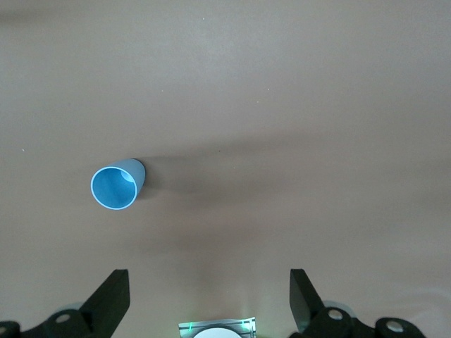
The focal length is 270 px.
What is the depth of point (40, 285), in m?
0.64
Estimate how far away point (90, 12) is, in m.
0.47
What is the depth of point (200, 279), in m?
0.65
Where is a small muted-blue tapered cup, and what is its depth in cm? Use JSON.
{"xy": [116, 184], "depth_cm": 53.5}
